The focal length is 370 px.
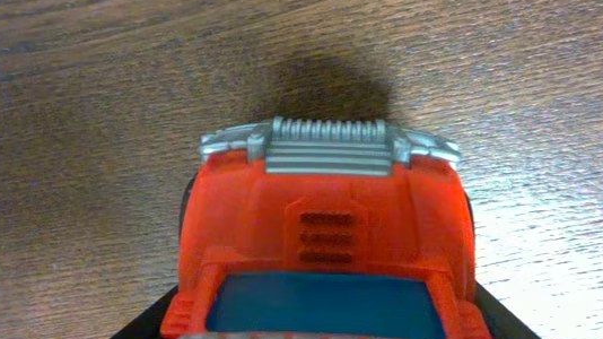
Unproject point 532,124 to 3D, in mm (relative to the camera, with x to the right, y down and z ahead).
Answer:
(63, -12, 97)

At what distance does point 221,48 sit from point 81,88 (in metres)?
0.041

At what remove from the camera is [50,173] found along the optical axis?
108 millimetres

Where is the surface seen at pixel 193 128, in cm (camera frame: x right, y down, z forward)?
(-3.0, -1.1, 10.2)

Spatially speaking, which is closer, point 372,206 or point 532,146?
point 372,206

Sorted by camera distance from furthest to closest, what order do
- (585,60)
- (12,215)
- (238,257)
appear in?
(12,215) > (585,60) > (238,257)

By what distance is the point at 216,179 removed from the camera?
7.2cm

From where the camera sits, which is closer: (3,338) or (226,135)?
(226,135)

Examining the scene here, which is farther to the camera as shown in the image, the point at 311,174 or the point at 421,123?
the point at 421,123

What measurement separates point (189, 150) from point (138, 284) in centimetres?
4.7

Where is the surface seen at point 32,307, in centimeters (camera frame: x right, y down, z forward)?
(-8.7, 4.5, 12.1)

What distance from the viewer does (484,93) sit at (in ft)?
0.313

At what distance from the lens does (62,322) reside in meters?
0.122

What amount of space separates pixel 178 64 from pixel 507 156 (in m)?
0.093

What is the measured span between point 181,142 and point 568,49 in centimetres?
10.6

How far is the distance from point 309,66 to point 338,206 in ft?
0.147

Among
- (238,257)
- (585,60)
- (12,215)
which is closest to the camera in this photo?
(238,257)

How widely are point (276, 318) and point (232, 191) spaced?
0.024 metres

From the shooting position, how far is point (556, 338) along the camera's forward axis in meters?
0.114

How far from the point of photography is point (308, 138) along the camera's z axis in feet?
0.252

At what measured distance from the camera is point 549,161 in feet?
0.326

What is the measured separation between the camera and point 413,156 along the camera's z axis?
7.5cm

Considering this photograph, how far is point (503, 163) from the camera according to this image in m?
0.100
